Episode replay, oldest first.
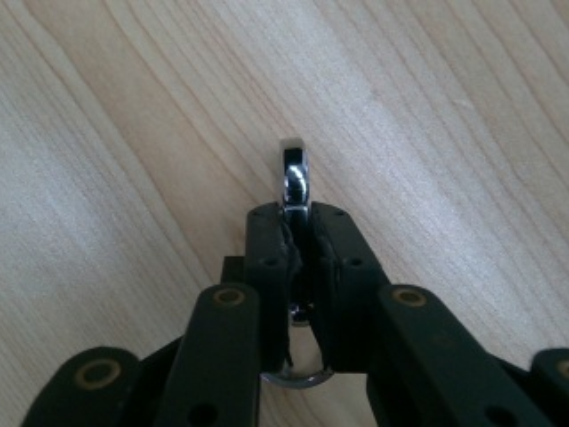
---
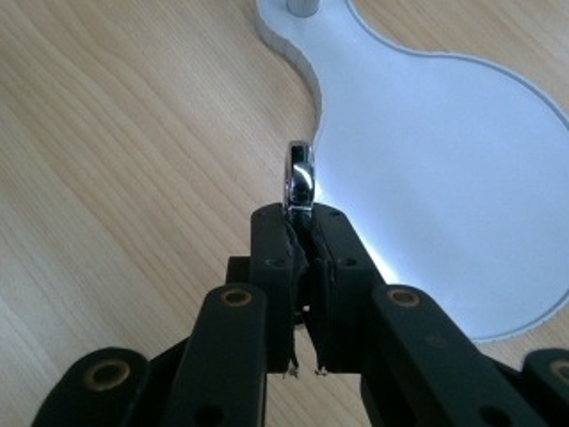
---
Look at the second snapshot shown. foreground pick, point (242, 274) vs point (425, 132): point (242, 274)
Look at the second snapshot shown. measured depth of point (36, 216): 0.21 meters
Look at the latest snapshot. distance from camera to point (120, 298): 0.21 meters
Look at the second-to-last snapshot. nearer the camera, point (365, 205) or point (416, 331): point (416, 331)
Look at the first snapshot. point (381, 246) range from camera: 0.11 meters
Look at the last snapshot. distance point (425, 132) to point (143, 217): 0.17 meters
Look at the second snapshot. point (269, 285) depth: 0.08 meters
